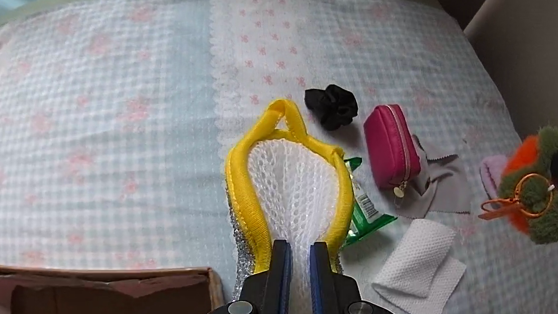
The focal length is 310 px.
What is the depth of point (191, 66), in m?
0.408
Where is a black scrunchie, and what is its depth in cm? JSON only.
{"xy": [334, 105], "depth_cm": 37.9}
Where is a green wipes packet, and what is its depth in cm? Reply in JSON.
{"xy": [367, 219], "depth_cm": 32.6}
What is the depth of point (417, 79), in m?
0.474
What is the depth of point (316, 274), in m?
0.096
